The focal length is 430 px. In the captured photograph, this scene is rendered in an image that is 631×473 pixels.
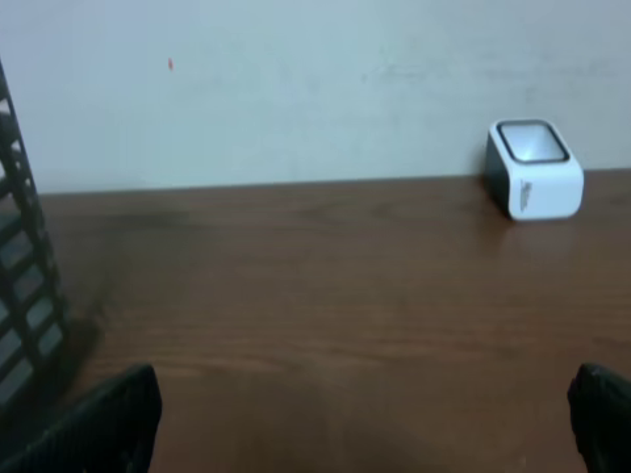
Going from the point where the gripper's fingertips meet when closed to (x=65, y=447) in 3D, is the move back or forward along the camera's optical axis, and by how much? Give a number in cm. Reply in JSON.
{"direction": "back", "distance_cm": 2.0}

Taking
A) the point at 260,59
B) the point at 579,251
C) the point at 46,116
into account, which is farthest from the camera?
the point at 46,116

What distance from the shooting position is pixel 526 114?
22.28 inches

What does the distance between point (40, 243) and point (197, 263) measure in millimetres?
189

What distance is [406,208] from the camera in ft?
1.768

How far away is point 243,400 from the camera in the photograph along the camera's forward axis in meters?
0.304

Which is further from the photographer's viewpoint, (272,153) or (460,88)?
(272,153)

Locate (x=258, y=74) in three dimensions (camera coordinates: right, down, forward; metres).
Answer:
(-0.072, -0.211, 0.563)

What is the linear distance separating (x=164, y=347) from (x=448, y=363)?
8.91 inches

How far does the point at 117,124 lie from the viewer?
0.607 metres

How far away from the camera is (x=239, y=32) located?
540 mm

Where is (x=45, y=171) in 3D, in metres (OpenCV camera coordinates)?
(-0.382, -0.093, 0.647)

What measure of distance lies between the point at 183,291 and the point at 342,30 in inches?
14.33

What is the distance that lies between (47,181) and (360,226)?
468mm

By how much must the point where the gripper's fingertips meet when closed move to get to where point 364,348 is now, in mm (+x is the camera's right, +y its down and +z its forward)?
(30, 55, 240)

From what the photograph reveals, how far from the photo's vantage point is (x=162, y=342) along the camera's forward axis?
1.194 feet

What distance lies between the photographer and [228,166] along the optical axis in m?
0.627

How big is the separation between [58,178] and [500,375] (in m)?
0.640

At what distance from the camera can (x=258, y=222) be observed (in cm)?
53.4

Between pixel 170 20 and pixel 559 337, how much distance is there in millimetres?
552

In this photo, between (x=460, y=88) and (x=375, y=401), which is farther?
(x=460, y=88)

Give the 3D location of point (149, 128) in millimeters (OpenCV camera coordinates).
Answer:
(-224, -148, 606)

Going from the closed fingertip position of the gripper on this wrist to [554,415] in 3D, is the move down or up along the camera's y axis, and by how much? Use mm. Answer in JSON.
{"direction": "down", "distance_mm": 84}

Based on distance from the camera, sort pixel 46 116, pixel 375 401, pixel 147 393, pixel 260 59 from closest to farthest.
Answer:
pixel 147 393
pixel 375 401
pixel 260 59
pixel 46 116

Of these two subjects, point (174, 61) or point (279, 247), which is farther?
point (174, 61)

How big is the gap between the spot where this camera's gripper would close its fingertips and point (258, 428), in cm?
21.5

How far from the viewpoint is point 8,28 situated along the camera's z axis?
1.825 ft
